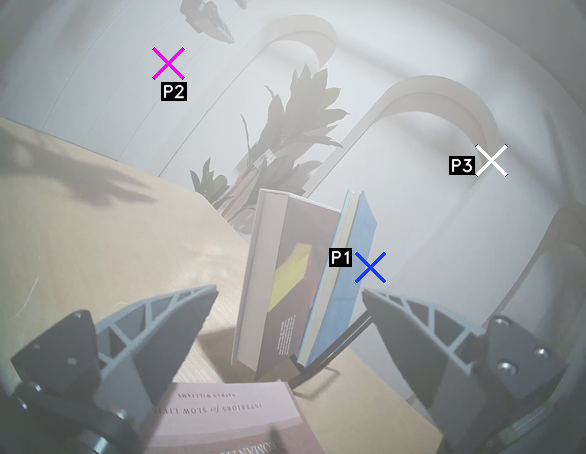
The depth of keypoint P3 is 115.3 centimeters.
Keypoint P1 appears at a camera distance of 139.8 centimeters.
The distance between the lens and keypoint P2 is 173.6 centimeters.
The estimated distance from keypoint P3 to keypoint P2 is 261.5 centimeters.
